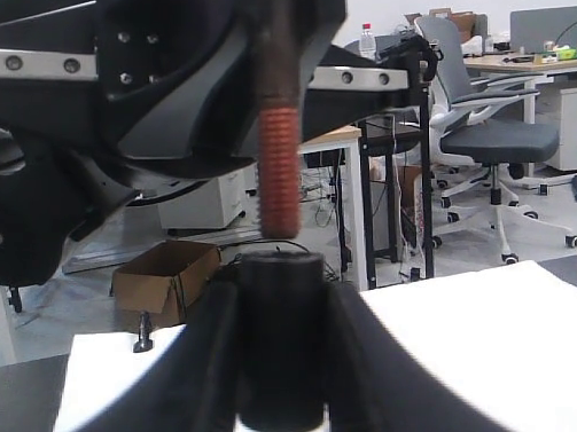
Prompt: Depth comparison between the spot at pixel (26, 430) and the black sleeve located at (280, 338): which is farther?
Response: the spot at pixel (26, 430)

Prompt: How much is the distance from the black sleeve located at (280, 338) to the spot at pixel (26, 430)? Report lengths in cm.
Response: around 51.4 centimeters

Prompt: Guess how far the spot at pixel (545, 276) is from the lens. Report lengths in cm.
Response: around 72.3 centimeters

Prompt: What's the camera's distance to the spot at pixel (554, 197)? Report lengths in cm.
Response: around 303.1 centimeters

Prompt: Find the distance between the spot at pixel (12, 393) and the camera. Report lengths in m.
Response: around 0.588 meters

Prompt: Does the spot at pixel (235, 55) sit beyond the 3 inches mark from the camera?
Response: yep

